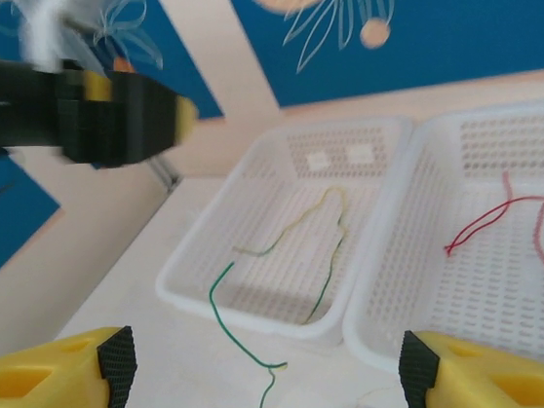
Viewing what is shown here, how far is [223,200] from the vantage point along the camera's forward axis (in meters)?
0.580

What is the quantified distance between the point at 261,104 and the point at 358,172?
204mm

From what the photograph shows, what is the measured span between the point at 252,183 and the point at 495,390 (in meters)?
0.569

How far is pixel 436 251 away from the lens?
46.2 cm

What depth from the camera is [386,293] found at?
14.75 inches

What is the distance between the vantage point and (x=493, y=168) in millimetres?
498

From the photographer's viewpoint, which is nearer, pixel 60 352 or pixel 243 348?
pixel 60 352

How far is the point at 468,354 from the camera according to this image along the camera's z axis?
77 mm

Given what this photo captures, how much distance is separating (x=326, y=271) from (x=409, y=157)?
18.2 centimetres

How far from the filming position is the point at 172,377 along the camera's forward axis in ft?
1.656

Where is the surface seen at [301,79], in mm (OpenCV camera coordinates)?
(45, -191, 592)

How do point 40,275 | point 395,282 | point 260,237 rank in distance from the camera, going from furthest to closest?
1. point 40,275
2. point 260,237
3. point 395,282

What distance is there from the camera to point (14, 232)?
26.90 inches

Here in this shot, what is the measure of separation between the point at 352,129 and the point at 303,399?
0.374 metres

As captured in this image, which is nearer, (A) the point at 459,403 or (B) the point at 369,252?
(A) the point at 459,403

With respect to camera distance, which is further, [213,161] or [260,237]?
[213,161]

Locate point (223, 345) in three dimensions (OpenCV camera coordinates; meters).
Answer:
(-0.065, 0.190, 0.508)

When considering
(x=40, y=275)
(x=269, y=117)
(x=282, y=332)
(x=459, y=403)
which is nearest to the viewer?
(x=459, y=403)

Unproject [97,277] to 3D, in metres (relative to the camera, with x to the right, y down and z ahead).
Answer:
(-0.381, 0.159, 0.819)

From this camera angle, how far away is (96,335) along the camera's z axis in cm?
8.3

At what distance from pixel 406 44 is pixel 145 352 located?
0.556m

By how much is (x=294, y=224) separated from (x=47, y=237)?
491 mm

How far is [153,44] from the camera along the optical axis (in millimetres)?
671
